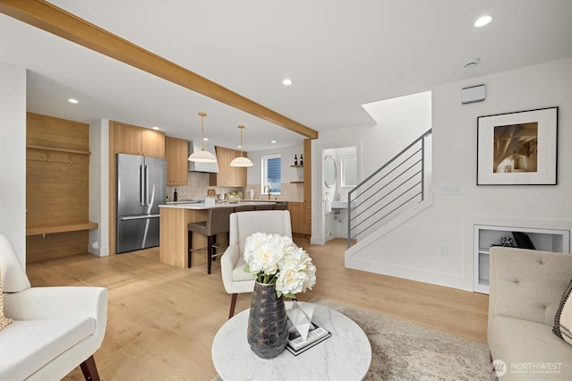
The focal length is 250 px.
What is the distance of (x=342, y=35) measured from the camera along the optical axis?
2.03m

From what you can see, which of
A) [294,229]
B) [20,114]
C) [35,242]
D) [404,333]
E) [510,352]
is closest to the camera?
[510,352]

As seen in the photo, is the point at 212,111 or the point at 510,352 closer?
the point at 510,352

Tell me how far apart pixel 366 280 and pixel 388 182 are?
2034mm

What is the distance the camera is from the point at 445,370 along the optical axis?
1523 mm

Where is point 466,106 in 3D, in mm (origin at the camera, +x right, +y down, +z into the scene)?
(2075, -962, 2823)

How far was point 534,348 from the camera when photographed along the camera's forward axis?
3.61ft

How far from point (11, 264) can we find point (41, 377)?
0.72 metres

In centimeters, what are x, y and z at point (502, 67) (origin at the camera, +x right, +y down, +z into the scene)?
(223, -127, 254)

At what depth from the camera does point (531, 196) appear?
99.6 inches

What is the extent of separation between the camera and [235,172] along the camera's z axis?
7.38 m

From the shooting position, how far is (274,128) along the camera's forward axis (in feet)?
16.1

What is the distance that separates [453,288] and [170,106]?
442 centimetres

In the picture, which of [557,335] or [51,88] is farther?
[51,88]

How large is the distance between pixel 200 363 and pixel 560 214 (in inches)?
137

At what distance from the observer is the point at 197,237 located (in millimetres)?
3883

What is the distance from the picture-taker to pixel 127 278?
3.18 metres

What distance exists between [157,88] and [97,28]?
1.09 metres

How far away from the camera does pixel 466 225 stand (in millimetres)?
2820

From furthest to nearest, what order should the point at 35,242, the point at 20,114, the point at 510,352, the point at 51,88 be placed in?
the point at 35,242
the point at 51,88
the point at 20,114
the point at 510,352

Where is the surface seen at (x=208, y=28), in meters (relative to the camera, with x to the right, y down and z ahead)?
(-0.61, -1.27, 1.92)

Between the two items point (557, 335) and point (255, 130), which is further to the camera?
point (255, 130)

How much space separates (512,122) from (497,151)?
32 cm
